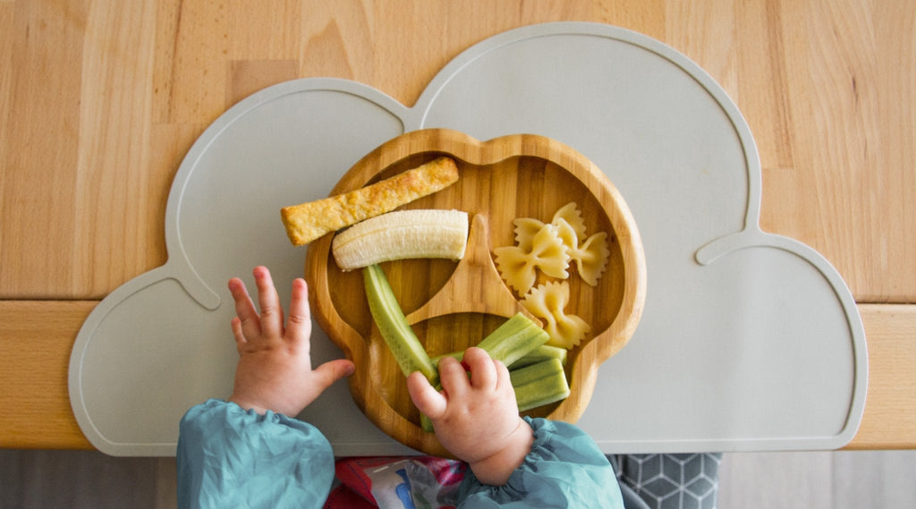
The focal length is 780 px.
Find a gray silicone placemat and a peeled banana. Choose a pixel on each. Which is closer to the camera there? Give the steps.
Gray silicone placemat: pixel (570, 89), depth ≈ 49.6 cm
Peeled banana: pixel (402, 238), depth ≈ 43.7 cm
Depths: 43.7 < 49.6
Closer: peeled banana
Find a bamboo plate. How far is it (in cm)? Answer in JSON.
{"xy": [475, 277], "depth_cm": 44.5}
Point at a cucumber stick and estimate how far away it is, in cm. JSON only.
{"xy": [395, 326], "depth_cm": 43.4}
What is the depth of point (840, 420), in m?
0.475
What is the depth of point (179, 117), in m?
0.503
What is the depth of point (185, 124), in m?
0.502
